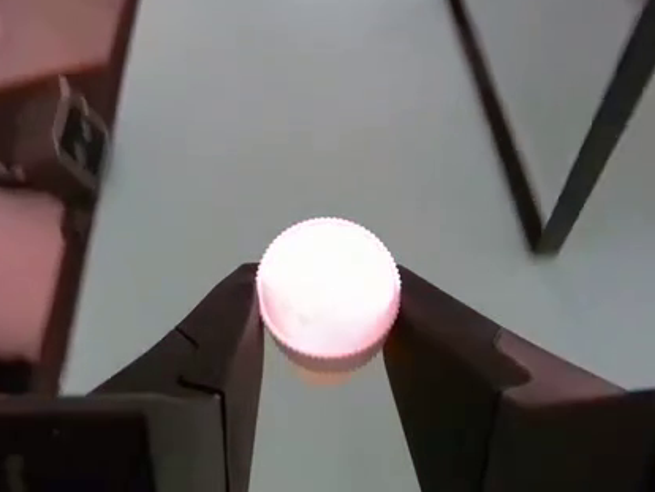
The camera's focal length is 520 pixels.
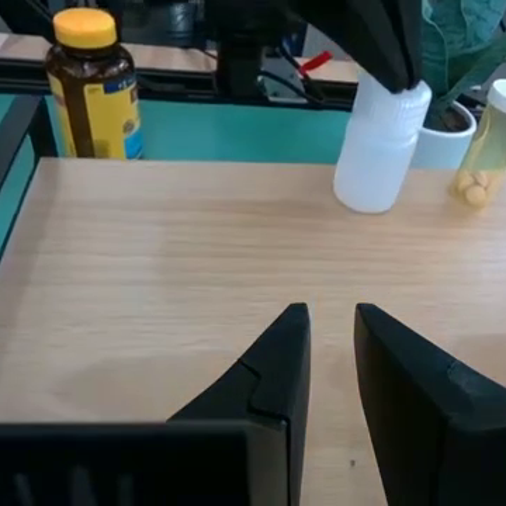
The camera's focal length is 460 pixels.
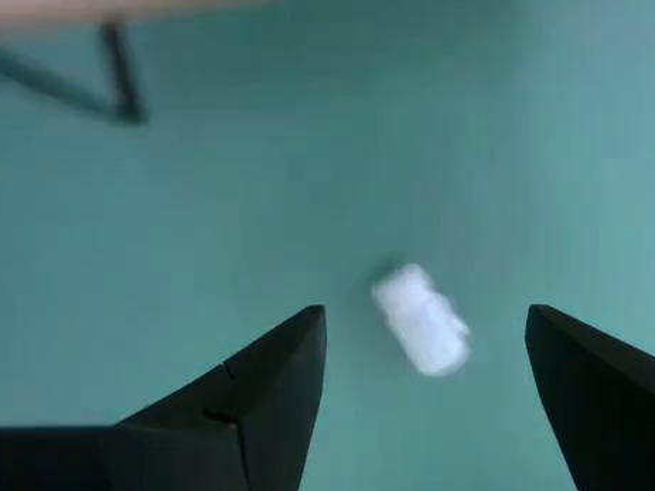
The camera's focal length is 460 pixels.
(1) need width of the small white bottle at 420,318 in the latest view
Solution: roughly 3.9 cm
